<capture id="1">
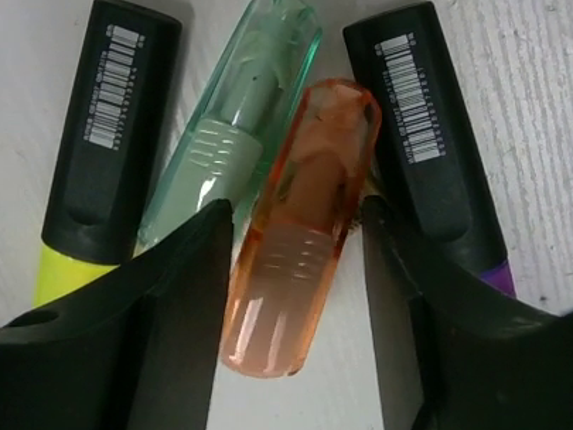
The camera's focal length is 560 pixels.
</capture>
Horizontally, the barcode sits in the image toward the right.
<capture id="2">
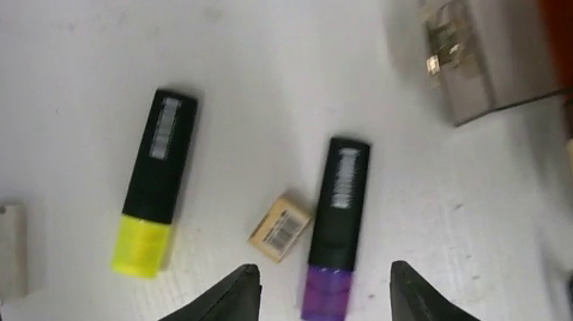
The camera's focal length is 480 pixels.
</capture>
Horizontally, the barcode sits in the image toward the left.
